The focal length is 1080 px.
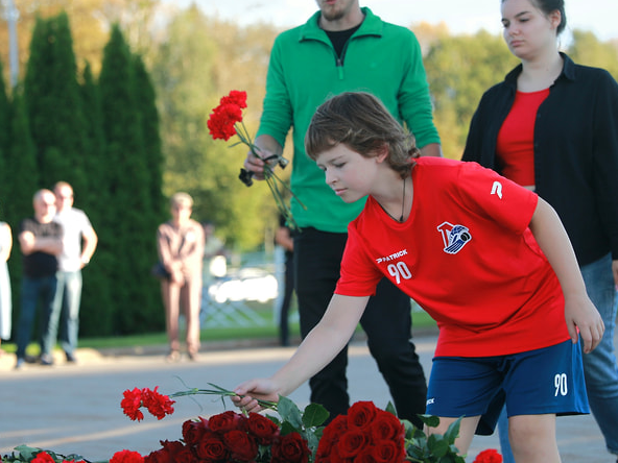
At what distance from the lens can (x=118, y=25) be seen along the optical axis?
1879 centimetres

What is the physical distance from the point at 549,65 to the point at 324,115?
1.47 m

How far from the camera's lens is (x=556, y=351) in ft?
11.4

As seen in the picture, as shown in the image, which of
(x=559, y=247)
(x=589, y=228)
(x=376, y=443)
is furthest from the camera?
(x=589, y=228)

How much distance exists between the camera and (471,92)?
4742 cm

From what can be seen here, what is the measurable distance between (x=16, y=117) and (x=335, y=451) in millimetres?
15583

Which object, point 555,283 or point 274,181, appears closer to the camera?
point 555,283

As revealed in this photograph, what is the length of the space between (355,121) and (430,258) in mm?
540

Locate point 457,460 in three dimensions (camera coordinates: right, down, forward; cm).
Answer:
(39, 60, 287)

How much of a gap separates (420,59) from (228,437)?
2.41 m

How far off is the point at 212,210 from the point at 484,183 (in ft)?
140

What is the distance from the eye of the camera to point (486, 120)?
450 centimetres

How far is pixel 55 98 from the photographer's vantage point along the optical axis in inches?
705

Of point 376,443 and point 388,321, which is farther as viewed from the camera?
point 388,321

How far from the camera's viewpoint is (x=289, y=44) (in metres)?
4.85

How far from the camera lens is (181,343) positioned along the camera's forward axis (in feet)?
54.0

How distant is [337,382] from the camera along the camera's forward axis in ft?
15.3

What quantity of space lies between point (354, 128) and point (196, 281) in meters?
10.6

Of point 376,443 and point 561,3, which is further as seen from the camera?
point 561,3

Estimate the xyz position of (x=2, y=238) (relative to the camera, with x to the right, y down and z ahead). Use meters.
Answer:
(-3.72, 0.08, 13.14)

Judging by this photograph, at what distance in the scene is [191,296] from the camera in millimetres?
13566

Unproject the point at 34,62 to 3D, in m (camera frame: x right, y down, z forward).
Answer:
(-4.57, -2.83, 18.01)

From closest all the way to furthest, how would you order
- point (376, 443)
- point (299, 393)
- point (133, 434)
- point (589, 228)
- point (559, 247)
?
point (376, 443)
point (559, 247)
point (589, 228)
point (133, 434)
point (299, 393)
